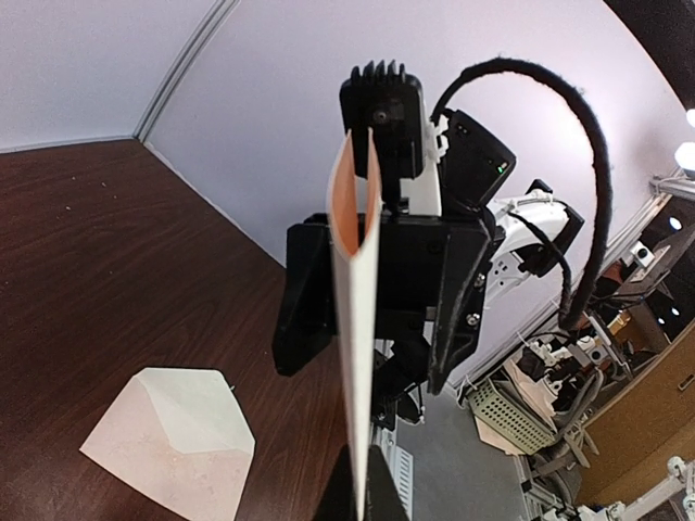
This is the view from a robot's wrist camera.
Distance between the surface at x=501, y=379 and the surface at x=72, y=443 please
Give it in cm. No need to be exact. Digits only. 86
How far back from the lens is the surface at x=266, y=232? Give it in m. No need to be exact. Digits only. 0.81
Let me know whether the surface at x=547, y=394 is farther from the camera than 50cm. Yes.
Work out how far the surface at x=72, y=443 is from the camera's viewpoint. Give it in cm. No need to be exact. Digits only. 23
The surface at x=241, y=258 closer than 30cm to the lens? No.
